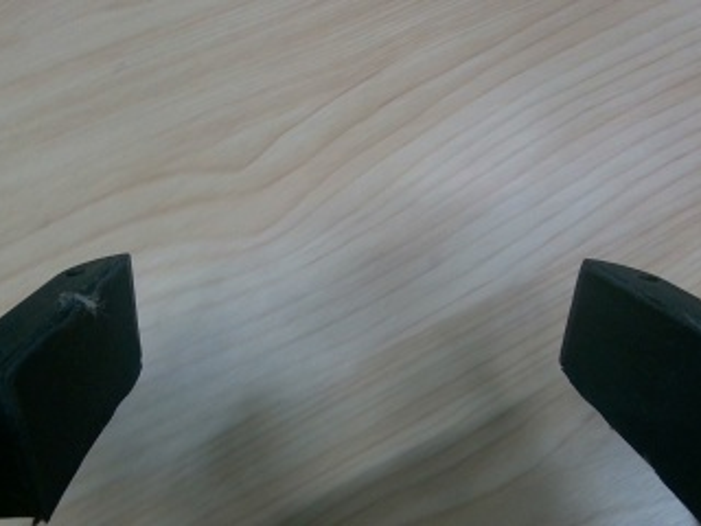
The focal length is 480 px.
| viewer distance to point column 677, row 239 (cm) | 13.0 |
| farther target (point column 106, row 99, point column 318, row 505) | point column 106, row 99 |
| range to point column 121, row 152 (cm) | 15.7 |
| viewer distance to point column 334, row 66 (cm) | 16.8 |
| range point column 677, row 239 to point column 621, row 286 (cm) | 6.4 |
